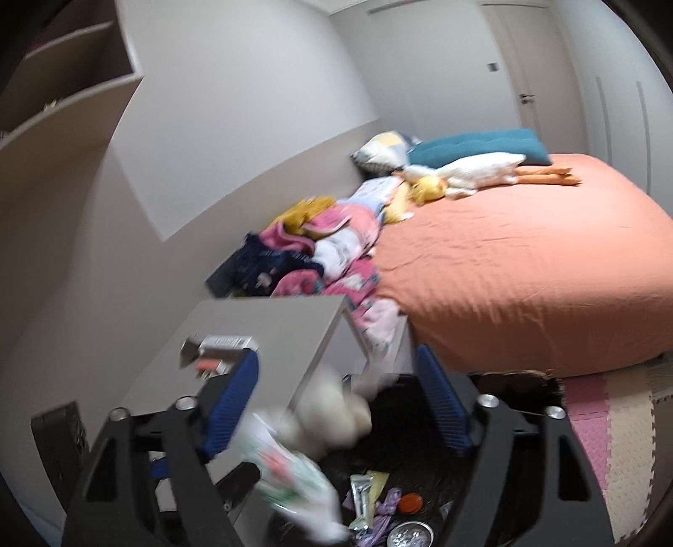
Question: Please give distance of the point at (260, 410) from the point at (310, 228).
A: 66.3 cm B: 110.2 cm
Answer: A

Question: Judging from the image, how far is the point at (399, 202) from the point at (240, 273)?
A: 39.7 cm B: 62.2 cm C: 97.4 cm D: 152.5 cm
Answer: C

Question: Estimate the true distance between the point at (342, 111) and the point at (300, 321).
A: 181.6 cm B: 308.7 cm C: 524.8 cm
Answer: A

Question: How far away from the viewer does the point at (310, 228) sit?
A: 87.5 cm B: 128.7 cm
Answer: A

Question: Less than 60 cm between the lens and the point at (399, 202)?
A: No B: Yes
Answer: A

